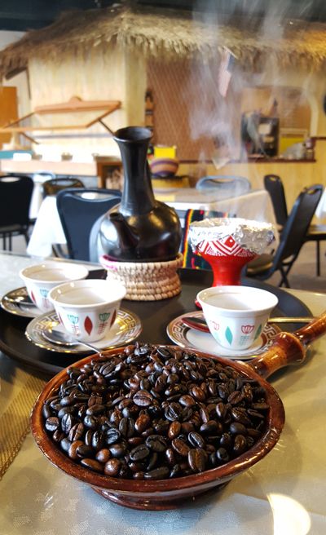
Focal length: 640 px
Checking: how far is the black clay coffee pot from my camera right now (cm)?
92.6
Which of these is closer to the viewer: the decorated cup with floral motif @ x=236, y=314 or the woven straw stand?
decorated cup with floral motif
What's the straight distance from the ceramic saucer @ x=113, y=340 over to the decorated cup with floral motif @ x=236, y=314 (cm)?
15.4
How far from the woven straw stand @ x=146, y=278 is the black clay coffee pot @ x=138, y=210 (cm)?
9.9
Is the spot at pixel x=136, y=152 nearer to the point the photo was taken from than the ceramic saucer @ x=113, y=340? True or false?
false
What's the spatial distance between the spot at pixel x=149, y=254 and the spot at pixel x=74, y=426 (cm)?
40.0
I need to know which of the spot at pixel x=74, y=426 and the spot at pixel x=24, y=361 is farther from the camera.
spot at pixel x=24, y=361
